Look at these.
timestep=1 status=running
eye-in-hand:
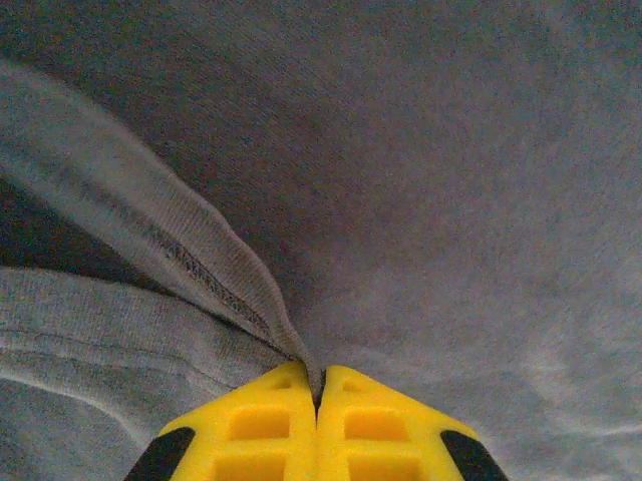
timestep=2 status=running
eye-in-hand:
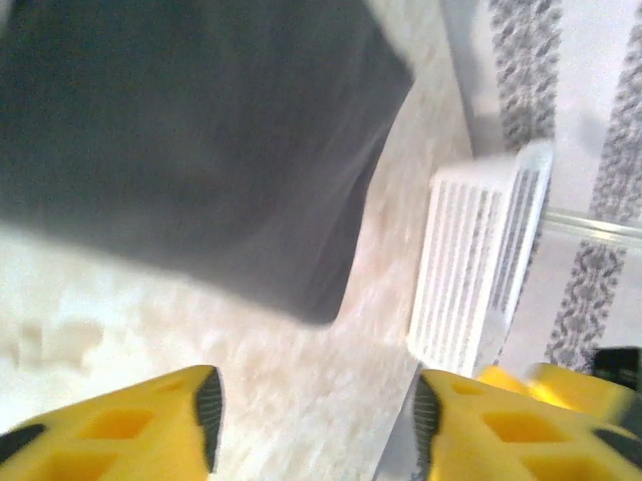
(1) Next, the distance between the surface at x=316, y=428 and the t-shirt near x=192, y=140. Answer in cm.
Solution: Approx. 33.8 centimeters.
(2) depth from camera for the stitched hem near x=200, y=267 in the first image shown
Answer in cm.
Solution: Approx. 10.9 centimeters.
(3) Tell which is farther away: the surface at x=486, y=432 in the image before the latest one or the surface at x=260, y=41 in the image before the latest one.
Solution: The surface at x=486, y=432 in the image before the latest one.
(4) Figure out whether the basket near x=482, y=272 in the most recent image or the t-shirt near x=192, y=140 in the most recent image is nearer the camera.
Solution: The t-shirt.
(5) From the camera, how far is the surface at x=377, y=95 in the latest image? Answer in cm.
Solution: Approx. 35.7 centimeters.
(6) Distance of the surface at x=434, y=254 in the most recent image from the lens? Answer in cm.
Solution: Approx. 52.0 centimeters.
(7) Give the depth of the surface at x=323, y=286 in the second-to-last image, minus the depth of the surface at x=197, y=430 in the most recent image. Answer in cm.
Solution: 4.6 centimeters.
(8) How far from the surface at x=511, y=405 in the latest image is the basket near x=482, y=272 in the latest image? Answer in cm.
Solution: Approx. 42.2 centimeters.
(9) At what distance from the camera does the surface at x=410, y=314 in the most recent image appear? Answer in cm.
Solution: Approx. 57.6 centimeters.
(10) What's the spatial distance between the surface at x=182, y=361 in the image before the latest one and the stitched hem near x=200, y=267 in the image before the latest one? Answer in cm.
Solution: Approx. 3.1 centimeters.
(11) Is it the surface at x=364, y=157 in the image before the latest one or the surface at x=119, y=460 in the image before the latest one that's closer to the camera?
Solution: The surface at x=364, y=157 in the image before the latest one.
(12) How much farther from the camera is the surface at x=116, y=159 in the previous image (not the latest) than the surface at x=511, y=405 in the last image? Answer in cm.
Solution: 3.2 centimeters.
